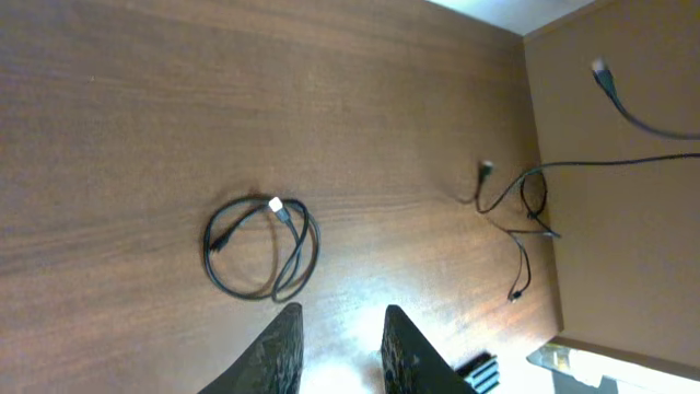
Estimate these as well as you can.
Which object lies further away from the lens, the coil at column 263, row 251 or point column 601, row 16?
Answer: point column 601, row 16
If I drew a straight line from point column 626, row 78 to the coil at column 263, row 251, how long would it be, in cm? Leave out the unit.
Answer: 89
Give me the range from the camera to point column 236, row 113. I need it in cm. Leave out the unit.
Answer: 46
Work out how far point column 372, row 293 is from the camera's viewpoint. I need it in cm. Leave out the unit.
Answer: 57
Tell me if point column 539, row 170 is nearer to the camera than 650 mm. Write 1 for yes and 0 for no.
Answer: 0
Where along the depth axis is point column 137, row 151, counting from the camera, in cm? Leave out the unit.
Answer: 39
